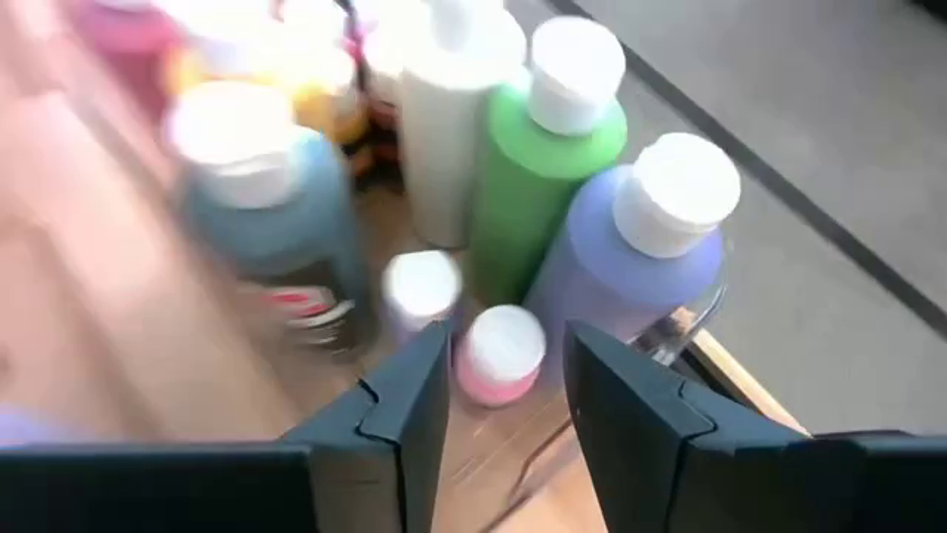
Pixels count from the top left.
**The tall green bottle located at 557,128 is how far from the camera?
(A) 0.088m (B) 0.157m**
B

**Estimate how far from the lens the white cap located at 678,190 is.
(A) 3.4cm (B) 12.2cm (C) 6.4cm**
B

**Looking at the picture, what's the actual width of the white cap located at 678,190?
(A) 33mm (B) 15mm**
A

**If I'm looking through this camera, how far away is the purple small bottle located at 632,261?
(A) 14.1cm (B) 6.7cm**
A

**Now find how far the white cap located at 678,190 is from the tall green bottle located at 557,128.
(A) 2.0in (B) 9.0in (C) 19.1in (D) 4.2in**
A

